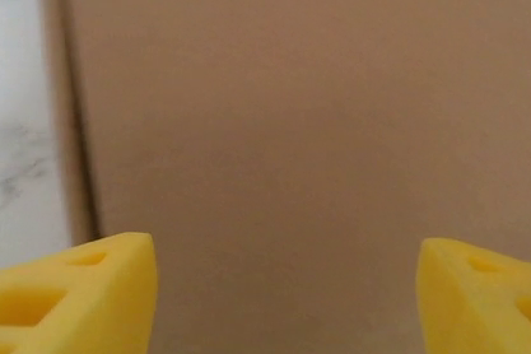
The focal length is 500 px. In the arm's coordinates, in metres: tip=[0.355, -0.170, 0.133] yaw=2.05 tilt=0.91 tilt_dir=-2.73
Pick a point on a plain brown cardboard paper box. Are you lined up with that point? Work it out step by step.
Plain brown cardboard paper box: at (414, 32)
Going straight down, the gripper lands at: (271, 279)
Offset right in the image ≈ 0.042 m
Offset up in the image ≈ 0.075 m
Image right, in the arm's axes = (cos(yaw), sin(yaw)) = (cos(2.05), sin(2.05)) = (-0.461, 0.887)
Image up, in the arm's axes = (-sin(yaw), cos(yaw)) = (-0.887, -0.461)
Move = offset right · image right + offset up · image up = 0.042 · (-0.461, 0.887) + 0.075 · (-0.887, -0.461) = (-0.086, 0.003) m
New position = tip + move = (0.355, -0.170) + (-0.086, 0.003) = (0.269, -0.167) m
Distance to move = √((-0.086)² + 0.003²) = 0.086 m
Lined up (within 0.02 m)? 0.086 ≥ 0.02, so no
